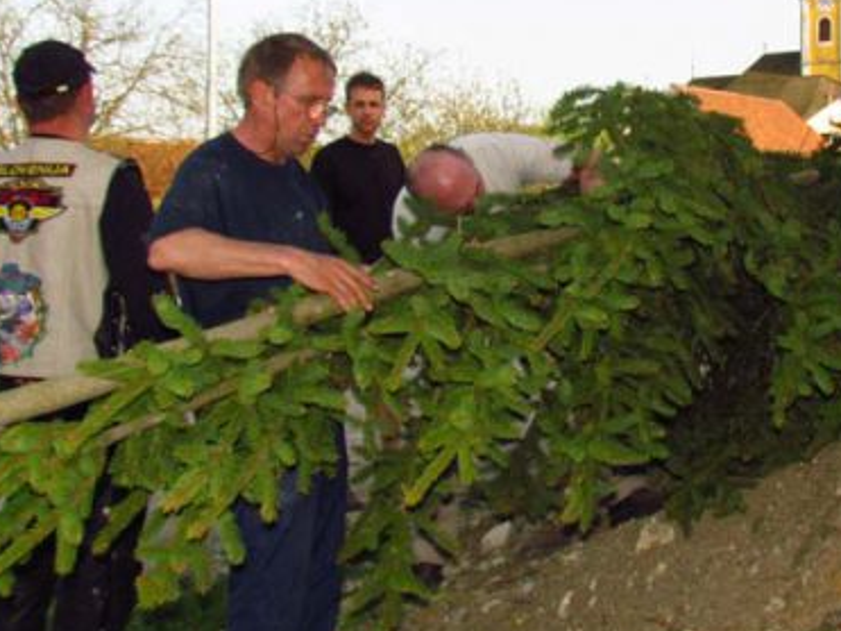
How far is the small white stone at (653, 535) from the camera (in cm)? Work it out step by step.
Endpoints: (634, 546), (678, 532)
Physical span ≈ 16.8 cm
Apparent span = √((678 − 634)² + (546 − 532)²) = 46 px
Focal length ≈ 1220 px
Depth = focal length × physical span / apparent span = 1220 × 16.8 / 46 = 445.6 cm
